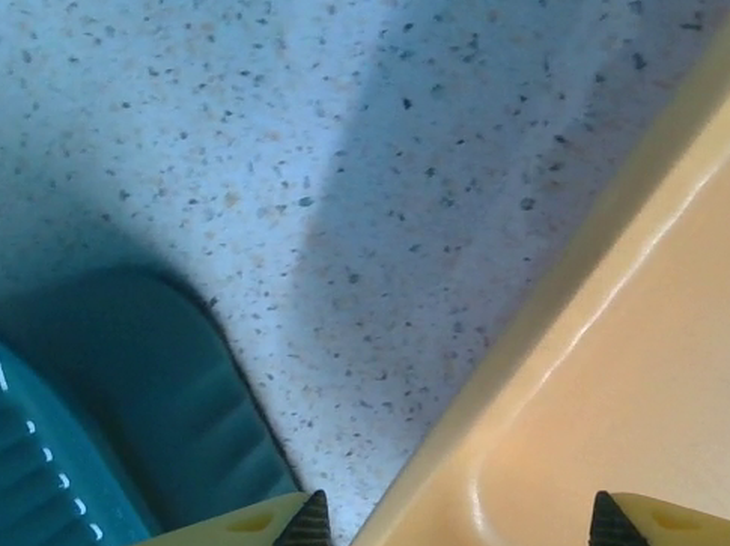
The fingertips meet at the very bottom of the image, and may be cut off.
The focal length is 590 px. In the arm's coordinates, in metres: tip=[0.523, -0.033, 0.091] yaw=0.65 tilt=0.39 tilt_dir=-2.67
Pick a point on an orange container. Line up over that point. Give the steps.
Orange container: at (720, 312)
Spot straight below the gripper: (561, 334)
Offset right in the picture ~ 0.038 m
Offset up in the picture ~ 0.012 m
Picture right, in the arm's axes = (cos(yaw), sin(yaw)) = (cos(0.65), sin(0.65)) = (0.796, 0.605)
Picture up, in the arm's axes = (-sin(yaw), cos(yaw)) = (-0.605, 0.796)
Move = offset right * picture right + offset up * picture up = 0.038 * (0.796, 0.605) + 0.012 * (-0.605, 0.796) = (0.023, 0.033) m
New position = tip + move = (0.523, -0.033) + (0.023, 0.033) = (0.546, 0.000) m
Distance to move = sqrt(0.023**2 + 0.033**2) = 0.040 m
Lined up before moving (within 0.02 m)? 0.040 >= 0.02, so no
